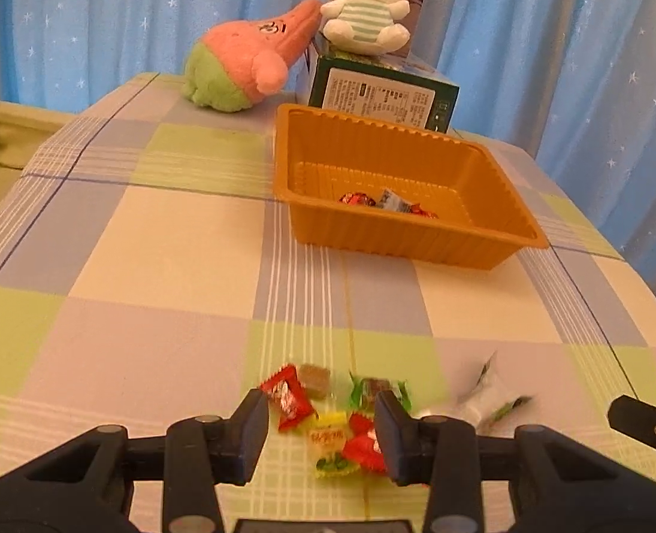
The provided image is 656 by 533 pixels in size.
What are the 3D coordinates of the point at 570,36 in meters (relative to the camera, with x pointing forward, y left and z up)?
(0.751, -0.508, 0.493)

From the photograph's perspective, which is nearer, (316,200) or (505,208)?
(316,200)

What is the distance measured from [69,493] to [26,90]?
1.456 meters

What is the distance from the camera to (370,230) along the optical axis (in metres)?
0.401

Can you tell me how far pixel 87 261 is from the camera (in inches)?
13.23

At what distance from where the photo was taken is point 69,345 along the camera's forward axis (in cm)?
26.8

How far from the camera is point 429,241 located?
41.2 cm

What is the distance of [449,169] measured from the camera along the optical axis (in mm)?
559

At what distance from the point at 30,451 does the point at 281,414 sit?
15.8 cm

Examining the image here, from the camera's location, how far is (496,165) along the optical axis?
51.9cm

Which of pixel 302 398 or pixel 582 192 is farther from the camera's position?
pixel 582 192

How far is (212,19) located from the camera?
0.857m

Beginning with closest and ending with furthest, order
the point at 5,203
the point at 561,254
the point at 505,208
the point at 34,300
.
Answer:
the point at 34,300, the point at 5,203, the point at 505,208, the point at 561,254

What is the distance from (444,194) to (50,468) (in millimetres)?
549

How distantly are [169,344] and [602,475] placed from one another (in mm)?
280

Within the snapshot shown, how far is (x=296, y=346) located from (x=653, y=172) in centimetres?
101.7

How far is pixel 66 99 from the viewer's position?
3.557 feet

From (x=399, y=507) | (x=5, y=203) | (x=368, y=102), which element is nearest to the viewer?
(x=399, y=507)

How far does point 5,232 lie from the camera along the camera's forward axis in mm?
335

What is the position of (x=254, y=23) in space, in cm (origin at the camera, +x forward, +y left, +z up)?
(63.3, 11.6, 39.0)

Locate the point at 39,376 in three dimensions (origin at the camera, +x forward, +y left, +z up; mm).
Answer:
(242, 189, -70)

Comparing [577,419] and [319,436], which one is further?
[577,419]

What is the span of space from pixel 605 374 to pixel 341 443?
28.9 cm
